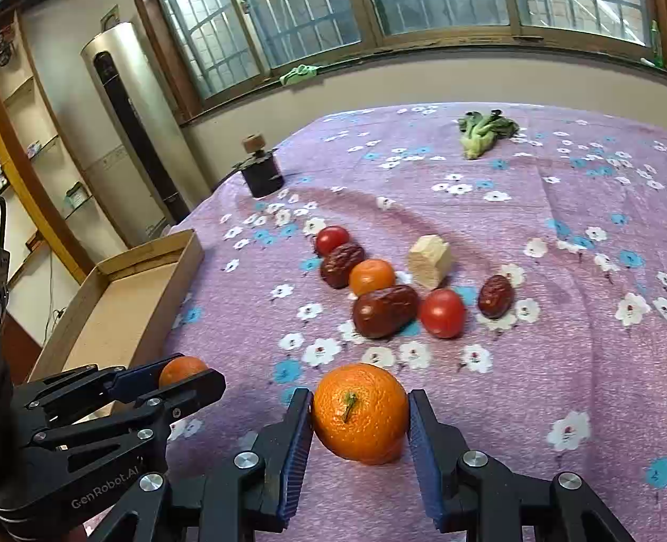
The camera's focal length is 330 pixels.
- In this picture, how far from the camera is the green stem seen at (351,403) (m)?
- Roughly 0.101 m.
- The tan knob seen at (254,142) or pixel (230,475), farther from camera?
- The tan knob seen at (254,142).
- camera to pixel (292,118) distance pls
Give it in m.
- Roughly 1.571 m.
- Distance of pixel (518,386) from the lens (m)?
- Roughly 0.154 m.
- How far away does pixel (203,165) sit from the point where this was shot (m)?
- Roughly 2.099 m.
